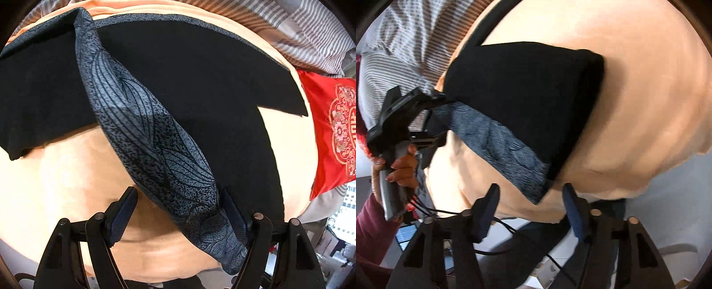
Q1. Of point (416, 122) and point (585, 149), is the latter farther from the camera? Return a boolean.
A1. False

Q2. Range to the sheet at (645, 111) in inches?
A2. From where the picture was taken, the sheet at (645, 111) is about 2.8 inches away.

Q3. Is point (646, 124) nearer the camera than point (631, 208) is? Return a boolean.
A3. True

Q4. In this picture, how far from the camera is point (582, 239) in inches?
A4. Point (582, 239) is at a depth of 2.4 inches.

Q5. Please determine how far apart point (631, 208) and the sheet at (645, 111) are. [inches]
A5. Measured in 3D, the distance from point (631, 208) to the sheet at (645, 111) is 24.8 inches.

